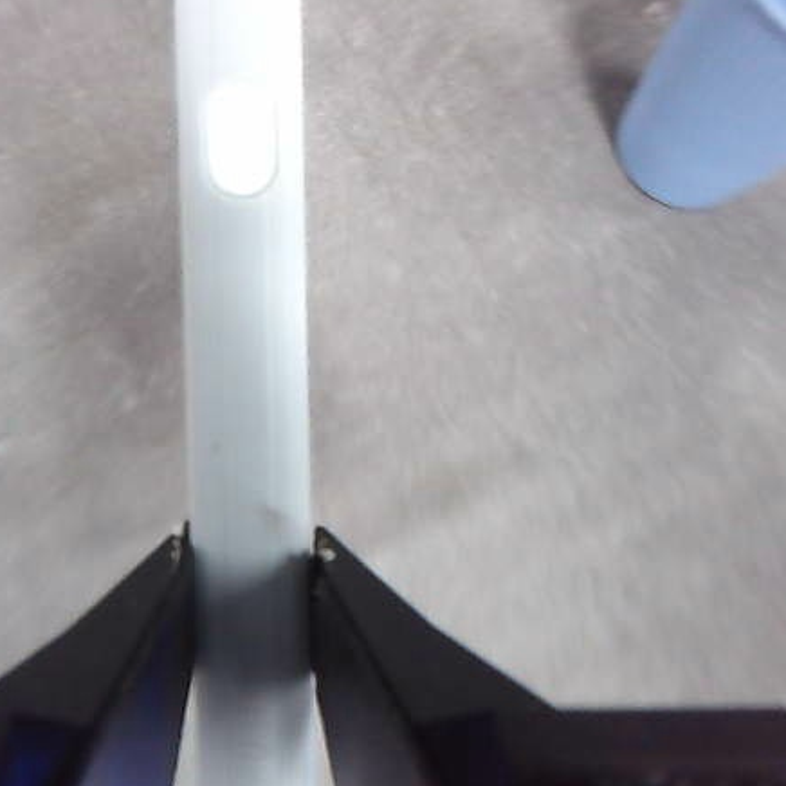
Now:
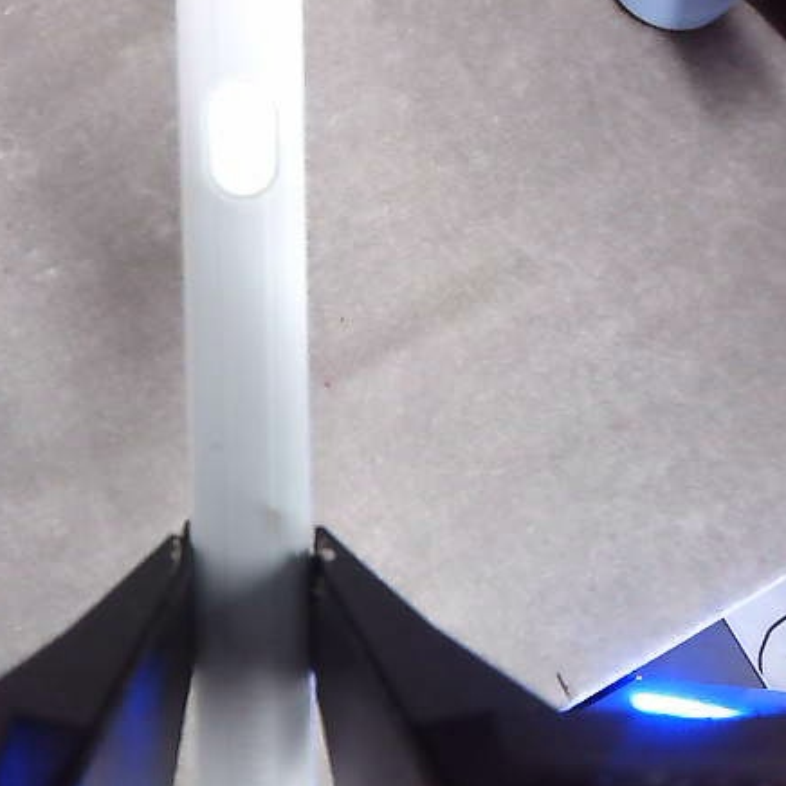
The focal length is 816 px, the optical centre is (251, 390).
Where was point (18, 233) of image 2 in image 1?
out of view
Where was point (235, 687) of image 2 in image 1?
moved
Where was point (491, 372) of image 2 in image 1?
[485, 581]
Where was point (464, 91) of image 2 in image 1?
[461, 262]
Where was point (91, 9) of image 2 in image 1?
[63, 156]
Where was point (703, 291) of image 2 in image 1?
[718, 496]
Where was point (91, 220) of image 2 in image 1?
[49, 390]
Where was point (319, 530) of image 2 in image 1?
on the gripper
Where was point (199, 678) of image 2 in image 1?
on the gripper
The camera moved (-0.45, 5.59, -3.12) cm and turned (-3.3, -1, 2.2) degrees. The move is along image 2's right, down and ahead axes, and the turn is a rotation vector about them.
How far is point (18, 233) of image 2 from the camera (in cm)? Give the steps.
Same point in image 1: out of view, so can't triangulate
Depth by eye ≈ 34.1 cm
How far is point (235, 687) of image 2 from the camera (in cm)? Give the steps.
Same point in image 1: it moved, so can't triangulate
Depth by eye ≈ 11.5 cm
